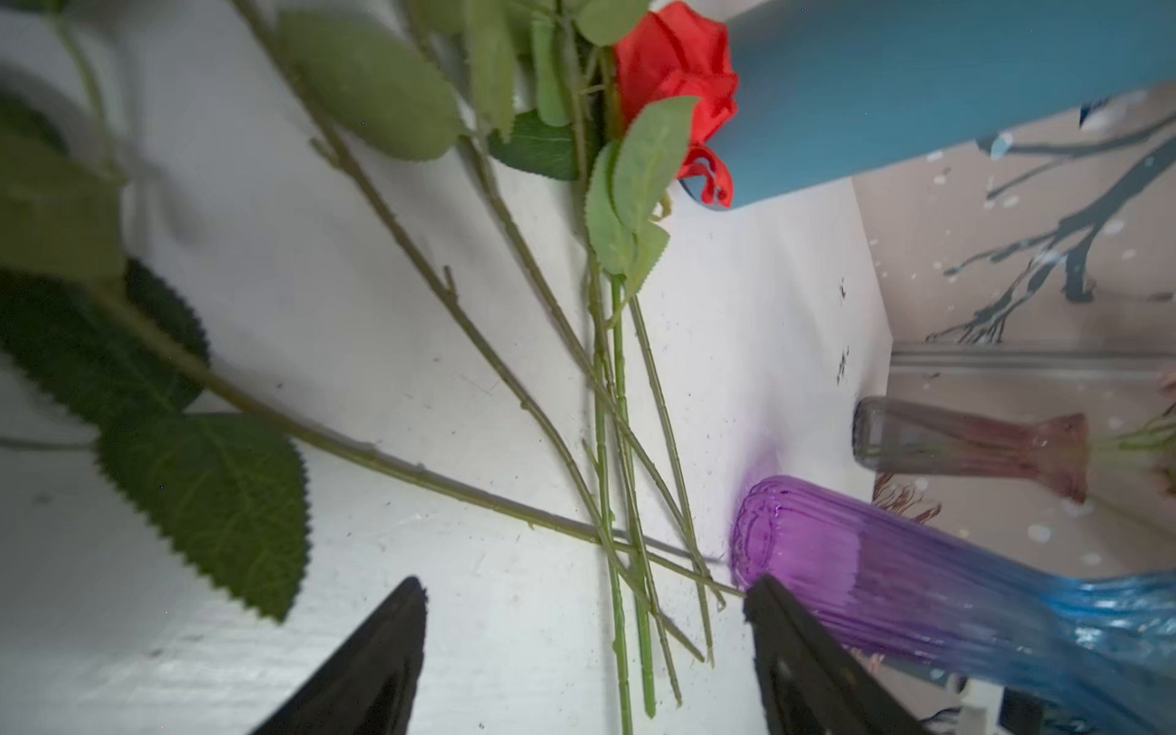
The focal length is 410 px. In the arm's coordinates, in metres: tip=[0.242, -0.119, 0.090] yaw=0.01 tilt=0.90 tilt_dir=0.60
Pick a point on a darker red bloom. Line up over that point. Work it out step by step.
Darker red bloom: pixel (675, 52)
Where the gripper would land: (419, 507)
Error right in the image ≈ 0.092 m
Error up in the image ≈ 0.172 m
Image right, in the arm's axes = (cos(yaw), sin(yaw)) = (cos(0.01), sin(0.01)) = (1.000, 0.010)
Image up, in the arm's axes = (-sin(yaw), cos(yaw)) = (-0.010, 1.000)
Move = error right × image right + error up × image up = 0.092 × (1.000, 0.010) + 0.172 × (-0.010, 1.000) = (0.090, 0.173) m
Goal = tip + move = (0.242, -0.119) + (0.090, 0.173) = (0.332, 0.054) m
Length of the move = √(0.090² + 0.173²) = 0.195 m
Already lined up (within 0.02 m)? 0.195 ≥ 0.02, so no
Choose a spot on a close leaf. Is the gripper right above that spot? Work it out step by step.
Close leaf: pixel (381, 90)
Where the gripper would land: (419, 507)
Error right in the image ≈ -0.016 m
Error up in the image ≈ 0.127 m
Image right, in the arm's axes = (cos(yaw), sin(yaw)) = (cos(0.01), sin(0.01)) = (1.000, 0.010)
Image up, in the arm's axes = (-sin(yaw), cos(yaw)) = (-0.010, 1.000)
Move = error right × image right + error up × image up = -0.016 × (1.000, 0.010) + 0.127 × (-0.010, 1.000) = (-0.017, 0.127) m
Goal = tip + move = (0.242, -0.119) + (-0.017, 0.127) = (0.225, 0.008) m
Length of the move = √((-0.017)² + 0.127²) = 0.128 m
Lined up (within 0.02 m)? 0.128 ≥ 0.02, so no
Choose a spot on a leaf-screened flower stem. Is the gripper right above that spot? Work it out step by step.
Leaf-screened flower stem: pixel (279, 65)
Where the gripper would land: (419, 507)
Error right in the image ≈ -0.040 m
Error up in the image ≈ 0.128 m
Image right, in the arm's axes = (cos(yaw), sin(yaw)) = (cos(0.01), sin(0.01)) = (1.000, 0.010)
Image up, in the arm's axes = (-sin(yaw), cos(yaw)) = (-0.010, 1.000)
Move = error right × image right + error up × image up = -0.040 × (1.000, 0.010) + 0.128 × (-0.010, 1.000) = (-0.041, 0.128) m
Goal = tip + move = (0.242, -0.119) + (-0.041, 0.128) = (0.201, 0.009) m
Length of the move = √((-0.041)² + 0.128²) = 0.134 m
Lined up (within 0.02 m)? 0.134 ≥ 0.02, so no
